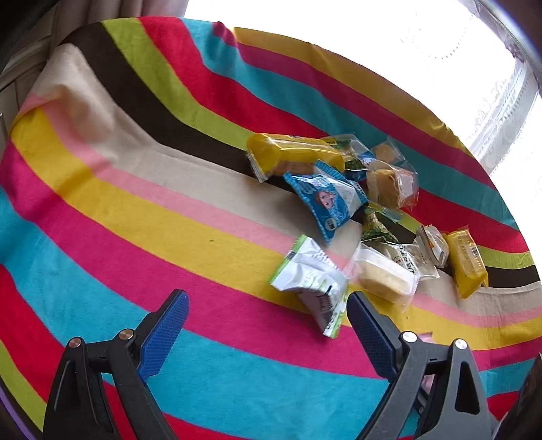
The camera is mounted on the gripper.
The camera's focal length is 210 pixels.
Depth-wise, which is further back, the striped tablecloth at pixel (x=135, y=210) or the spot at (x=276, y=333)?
the striped tablecloth at pixel (x=135, y=210)

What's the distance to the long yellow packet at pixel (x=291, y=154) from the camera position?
approximately 8.0 inches

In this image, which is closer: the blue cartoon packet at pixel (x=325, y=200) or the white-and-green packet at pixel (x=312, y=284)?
the white-and-green packet

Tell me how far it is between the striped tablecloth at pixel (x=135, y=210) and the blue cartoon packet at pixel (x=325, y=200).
approximately 7.1 inches

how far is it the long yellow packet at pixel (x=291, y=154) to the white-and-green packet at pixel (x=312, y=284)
approximately 5.4 inches

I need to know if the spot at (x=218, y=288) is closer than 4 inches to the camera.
no

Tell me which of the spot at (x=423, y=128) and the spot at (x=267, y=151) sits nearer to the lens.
the spot at (x=267, y=151)

